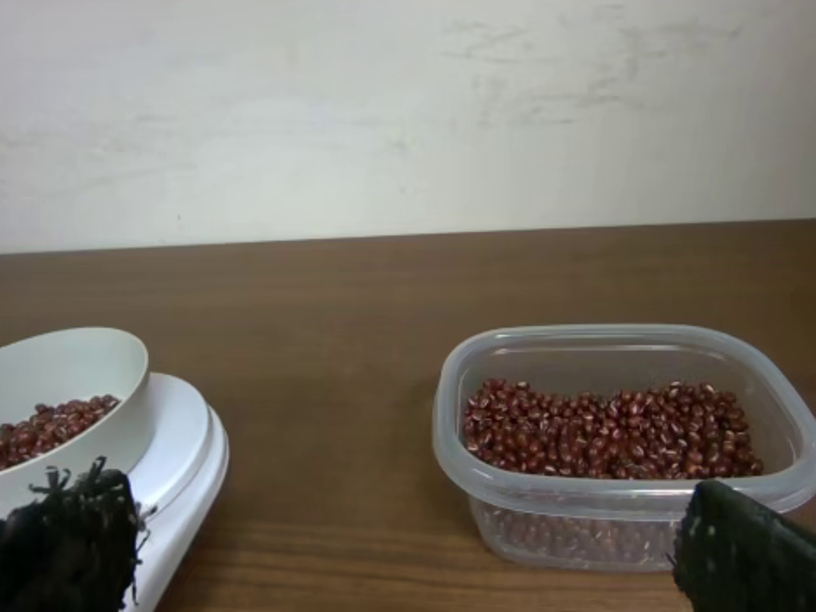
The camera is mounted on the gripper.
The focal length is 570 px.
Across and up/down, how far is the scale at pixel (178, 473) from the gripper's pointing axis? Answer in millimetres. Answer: 124 left, 133 down
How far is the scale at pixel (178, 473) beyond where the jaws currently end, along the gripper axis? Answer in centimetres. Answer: 15.5
